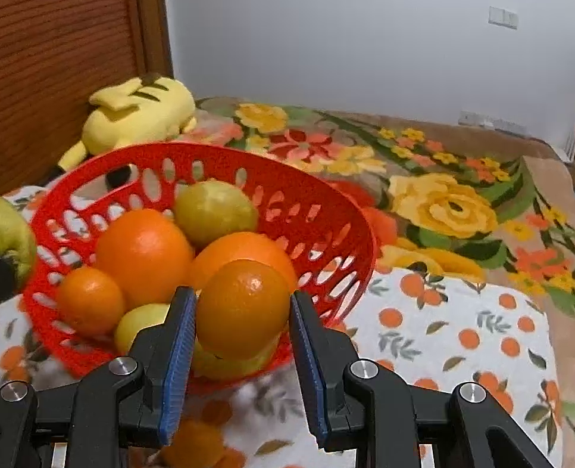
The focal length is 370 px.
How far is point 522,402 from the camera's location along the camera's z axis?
22.5cm

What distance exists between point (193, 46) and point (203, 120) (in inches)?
46.47

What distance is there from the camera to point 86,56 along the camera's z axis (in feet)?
2.872

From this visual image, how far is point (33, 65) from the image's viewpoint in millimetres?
704

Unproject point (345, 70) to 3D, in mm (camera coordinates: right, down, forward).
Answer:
(345, -905, 1898)

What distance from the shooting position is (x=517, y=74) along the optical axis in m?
1.583

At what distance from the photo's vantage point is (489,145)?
1.147 m

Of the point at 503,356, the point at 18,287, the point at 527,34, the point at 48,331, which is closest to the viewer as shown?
the point at 18,287

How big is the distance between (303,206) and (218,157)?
0.302 feet

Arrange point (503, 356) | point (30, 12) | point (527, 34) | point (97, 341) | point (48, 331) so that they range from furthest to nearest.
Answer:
point (527, 34) → point (30, 12) → point (503, 356) → point (97, 341) → point (48, 331)

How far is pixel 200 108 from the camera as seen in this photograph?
127.3 cm

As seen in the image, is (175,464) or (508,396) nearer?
(175,464)

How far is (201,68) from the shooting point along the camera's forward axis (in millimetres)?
2124

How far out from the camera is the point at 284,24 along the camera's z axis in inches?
71.69

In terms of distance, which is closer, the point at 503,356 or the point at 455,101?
the point at 503,356

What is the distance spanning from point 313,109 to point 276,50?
85.1 cm

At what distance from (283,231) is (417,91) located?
187.2 cm

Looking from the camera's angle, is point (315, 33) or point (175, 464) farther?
point (315, 33)

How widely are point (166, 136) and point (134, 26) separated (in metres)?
0.432

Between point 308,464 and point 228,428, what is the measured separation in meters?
0.058

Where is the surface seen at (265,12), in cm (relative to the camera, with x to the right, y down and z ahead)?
(-9.3, -123.9, 179.6)

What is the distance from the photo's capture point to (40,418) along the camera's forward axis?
60mm

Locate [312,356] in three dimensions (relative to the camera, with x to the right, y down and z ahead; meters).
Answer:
(0.007, 0.031, 0.090)
